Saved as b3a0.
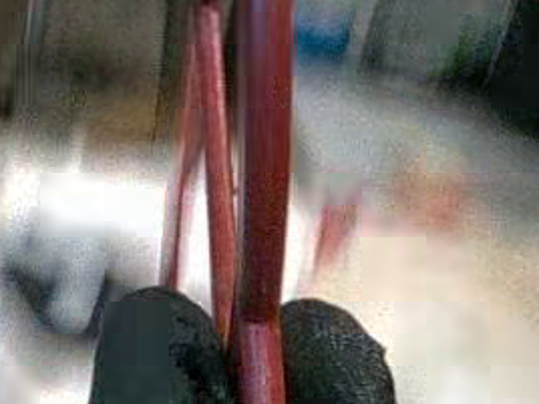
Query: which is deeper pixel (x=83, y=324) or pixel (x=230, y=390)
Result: Pixel (x=83, y=324).
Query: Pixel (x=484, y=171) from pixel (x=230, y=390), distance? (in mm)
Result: ~902 millimeters.
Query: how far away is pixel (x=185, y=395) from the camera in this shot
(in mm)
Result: ~67 millimeters.
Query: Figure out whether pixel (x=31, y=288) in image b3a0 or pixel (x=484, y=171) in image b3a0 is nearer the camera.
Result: Pixel (x=31, y=288) in image b3a0.
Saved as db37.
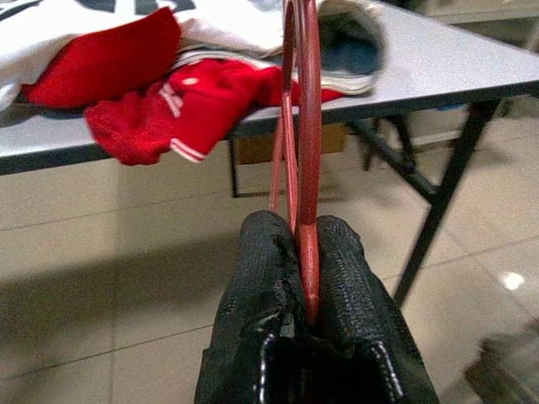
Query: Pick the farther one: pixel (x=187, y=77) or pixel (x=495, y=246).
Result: Pixel (x=495, y=246).
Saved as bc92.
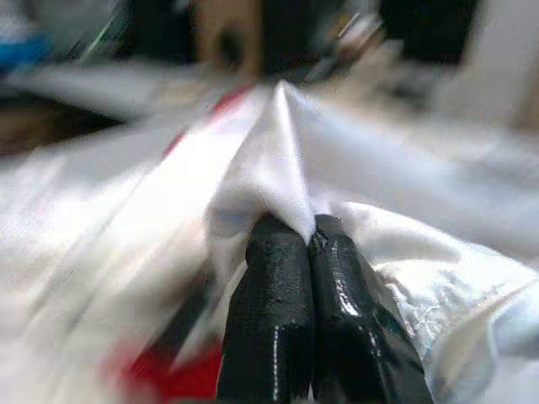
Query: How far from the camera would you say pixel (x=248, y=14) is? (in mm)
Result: ~811 millimeters.
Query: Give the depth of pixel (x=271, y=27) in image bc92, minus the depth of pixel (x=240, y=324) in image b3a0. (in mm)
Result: 769 millimeters.
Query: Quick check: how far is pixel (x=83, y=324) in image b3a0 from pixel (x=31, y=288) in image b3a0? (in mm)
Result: ~29 millimeters.
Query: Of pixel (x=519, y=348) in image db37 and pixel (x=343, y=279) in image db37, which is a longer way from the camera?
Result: Pixel (x=519, y=348) in image db37.
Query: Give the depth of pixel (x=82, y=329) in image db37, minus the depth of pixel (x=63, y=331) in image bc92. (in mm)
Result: 654 millimeters.
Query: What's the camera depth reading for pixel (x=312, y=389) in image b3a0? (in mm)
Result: ~73 millimeters.
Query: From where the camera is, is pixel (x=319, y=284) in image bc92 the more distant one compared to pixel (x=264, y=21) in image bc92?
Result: Nope.
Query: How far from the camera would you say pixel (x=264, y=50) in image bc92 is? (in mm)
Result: ~854 millimeters.
